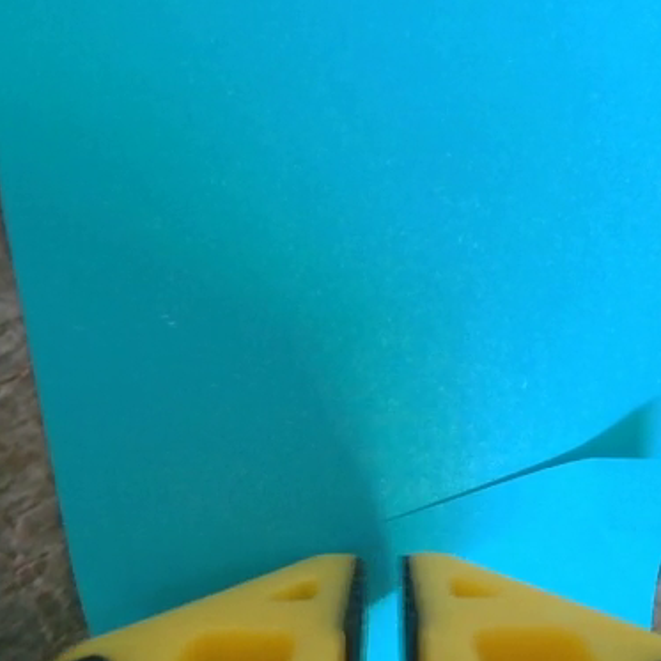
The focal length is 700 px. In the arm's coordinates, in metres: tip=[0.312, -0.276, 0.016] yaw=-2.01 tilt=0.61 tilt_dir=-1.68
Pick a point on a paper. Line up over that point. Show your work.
Paper: pixel (583, 530)
Spot straight below the gripper: (372, 578)
Error right in the image ~ 0.041 m
Error up in the image ~ -0.006 m, after correcting for the viewing angle (in raw pixels, the point is above the landing spot)
Image right, in the arm's axes = (cos(yaw), sin(yaw)) = (cos(-2.01), sin(-2.01)) = (-0.425, -0.905)
Image up, in the arm's axes = (-sin(yaw), cos(yaw)) = (0.905, -0.425)
Move = error right * image right + error up * image up = 0.041 * (-0.425, -0.905) + (-0.006) * (0.905, -0.425) = (-0.023, -0.035) m
Target = tip + move = (0.312, -0.276) + (-0.023, -0.035) = (0.289, -0.311) m
Length of the move = sqrt((-0.023)**2 + (-0.035)**2) = 0.042 m
Lined up to begin with (within 0.02 m)? 0.042 >= 0.02, so no
